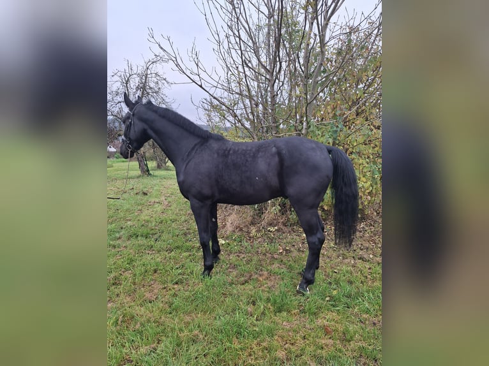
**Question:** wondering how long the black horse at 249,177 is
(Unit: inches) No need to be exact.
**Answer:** 105 inches

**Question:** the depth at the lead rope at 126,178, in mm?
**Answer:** 3159 millimetres

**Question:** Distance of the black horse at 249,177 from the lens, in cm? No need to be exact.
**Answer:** 291 centimetres

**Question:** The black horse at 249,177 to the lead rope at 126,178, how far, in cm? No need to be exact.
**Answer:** 144 centimetres

